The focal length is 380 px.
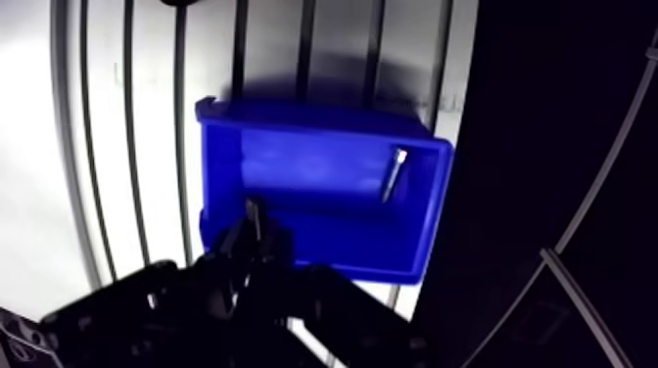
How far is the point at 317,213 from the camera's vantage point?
1.005ft

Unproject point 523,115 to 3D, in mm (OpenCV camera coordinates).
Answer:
(684, -270, 1147)

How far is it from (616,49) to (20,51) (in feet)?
5.29

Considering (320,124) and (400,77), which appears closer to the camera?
(320,124)

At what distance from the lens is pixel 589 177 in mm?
1236

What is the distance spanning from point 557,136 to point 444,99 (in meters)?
1.19

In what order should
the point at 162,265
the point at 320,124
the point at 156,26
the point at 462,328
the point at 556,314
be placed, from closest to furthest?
1. the point at 162,265
2. the point at 320,124
3. the point at 156,26
4. the point at 556,314
5. the point at 462,328

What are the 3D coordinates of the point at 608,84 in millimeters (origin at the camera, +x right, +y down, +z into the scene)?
(1060, -410, 1064)

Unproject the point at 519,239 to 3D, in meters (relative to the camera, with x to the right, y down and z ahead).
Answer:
(0.788, 0.183, 1.372)

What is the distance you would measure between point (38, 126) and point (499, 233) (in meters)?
1.47

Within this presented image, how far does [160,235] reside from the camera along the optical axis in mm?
334

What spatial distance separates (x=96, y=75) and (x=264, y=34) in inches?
6.18

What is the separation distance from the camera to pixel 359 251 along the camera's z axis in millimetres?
271

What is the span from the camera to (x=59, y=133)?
287 mm

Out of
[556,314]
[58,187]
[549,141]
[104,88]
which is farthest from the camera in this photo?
[556,314]

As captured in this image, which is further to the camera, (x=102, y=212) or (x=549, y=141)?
(x=549, y=141)

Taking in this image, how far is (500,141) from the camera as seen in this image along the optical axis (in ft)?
3.91

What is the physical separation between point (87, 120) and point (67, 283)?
20.5 centimetres

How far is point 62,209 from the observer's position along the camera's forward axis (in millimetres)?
319

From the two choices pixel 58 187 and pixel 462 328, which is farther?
pixel 462 328

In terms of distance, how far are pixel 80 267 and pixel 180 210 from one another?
0.519 ft

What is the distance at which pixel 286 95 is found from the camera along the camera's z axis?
27.5 cm

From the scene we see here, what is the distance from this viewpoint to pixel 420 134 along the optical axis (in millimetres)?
223
